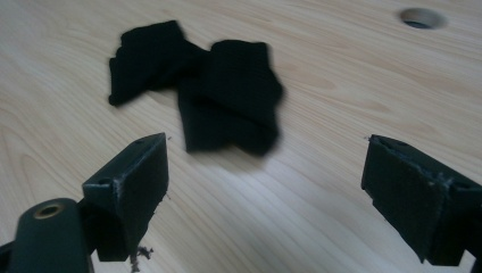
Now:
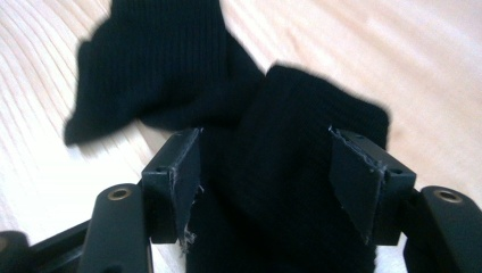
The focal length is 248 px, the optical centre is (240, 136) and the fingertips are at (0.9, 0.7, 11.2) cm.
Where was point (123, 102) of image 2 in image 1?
[137, 80]
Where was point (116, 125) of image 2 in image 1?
[136, 92]
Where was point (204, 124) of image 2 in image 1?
[180, 76]
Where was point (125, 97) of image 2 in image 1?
[138, 77]
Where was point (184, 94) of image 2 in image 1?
[167, 67]
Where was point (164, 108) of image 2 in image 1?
[159, 77]
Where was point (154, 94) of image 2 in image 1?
[152, 72]
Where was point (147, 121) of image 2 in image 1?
[152, 87]
